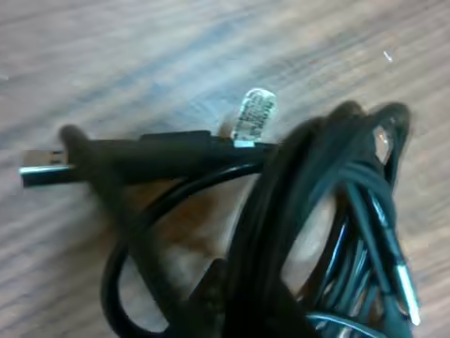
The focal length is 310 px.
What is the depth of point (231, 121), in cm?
13.1
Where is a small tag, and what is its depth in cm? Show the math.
Position in the image: (260, 102)
Edges: (240, 113), (265, 125)
Apparent size = √((265 - 240)² + (125 - 113)²) = 28 px
Physical size ≈ 1.2 cm
Distance = focal length × physical size / apparent size = 310 × 1.2 / 28 = 13.3 cm
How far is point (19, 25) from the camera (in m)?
0.116
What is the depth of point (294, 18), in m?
0.136
